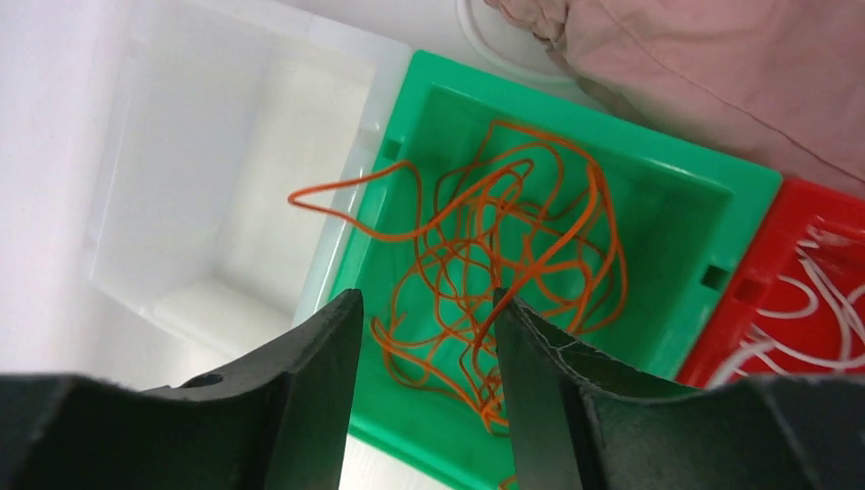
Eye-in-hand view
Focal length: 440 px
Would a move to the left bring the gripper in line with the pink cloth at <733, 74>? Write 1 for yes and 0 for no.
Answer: 0
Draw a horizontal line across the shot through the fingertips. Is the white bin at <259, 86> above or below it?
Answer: above
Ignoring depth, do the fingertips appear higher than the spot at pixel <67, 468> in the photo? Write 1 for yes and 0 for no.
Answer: 1
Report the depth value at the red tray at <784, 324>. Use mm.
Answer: 183 millimeters
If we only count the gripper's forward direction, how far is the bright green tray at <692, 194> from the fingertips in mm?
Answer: 28 millimeters
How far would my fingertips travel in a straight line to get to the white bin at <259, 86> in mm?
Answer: 172 millimeters
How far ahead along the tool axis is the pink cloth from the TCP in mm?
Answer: 63 millimeters
